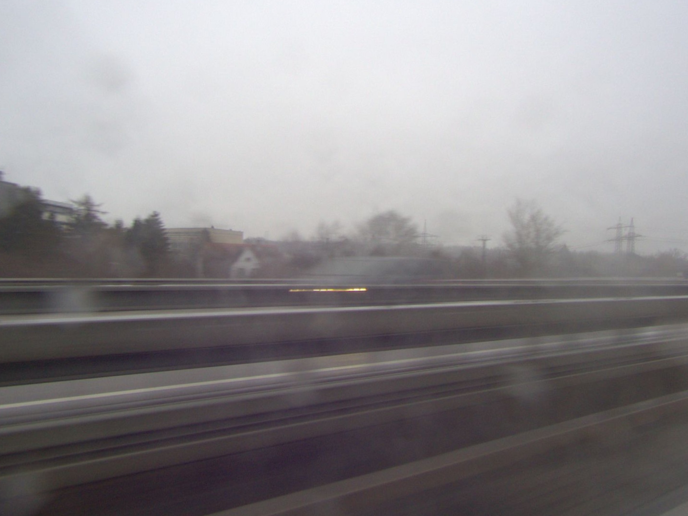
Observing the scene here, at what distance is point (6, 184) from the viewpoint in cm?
6786

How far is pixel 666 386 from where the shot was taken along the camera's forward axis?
19.6ft

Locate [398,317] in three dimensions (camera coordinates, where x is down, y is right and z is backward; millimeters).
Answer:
(420, 395, -3503)

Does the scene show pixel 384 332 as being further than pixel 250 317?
Yes

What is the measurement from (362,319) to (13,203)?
79.3m

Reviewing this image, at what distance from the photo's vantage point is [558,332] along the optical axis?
4.89m

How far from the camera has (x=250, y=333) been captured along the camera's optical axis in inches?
110

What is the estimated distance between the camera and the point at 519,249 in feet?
191

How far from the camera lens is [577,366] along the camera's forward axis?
4.52 meters

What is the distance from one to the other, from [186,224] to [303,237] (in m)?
35.4

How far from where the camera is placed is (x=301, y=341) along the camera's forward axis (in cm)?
296

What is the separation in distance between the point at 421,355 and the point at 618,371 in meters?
2.62

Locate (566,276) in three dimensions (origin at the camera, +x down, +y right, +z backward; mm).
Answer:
(252, 3054, -6791)

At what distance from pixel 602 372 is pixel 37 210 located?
8095 centimetres

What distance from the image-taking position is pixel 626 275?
7846mm

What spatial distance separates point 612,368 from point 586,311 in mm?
559

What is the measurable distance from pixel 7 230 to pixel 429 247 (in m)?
58.9

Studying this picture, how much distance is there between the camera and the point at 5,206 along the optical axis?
63.7 meters

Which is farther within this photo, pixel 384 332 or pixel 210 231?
pixel 210 231

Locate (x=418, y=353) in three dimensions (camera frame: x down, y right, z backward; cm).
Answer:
(137, 109, -714)

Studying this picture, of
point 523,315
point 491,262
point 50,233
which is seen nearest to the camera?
point 523,315

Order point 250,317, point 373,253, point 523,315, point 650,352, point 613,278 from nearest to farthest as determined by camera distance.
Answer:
point 250,317 → point 523,315 → point 650,352 → point 613,278 → point 373,253

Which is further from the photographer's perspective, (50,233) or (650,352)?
(50,233)
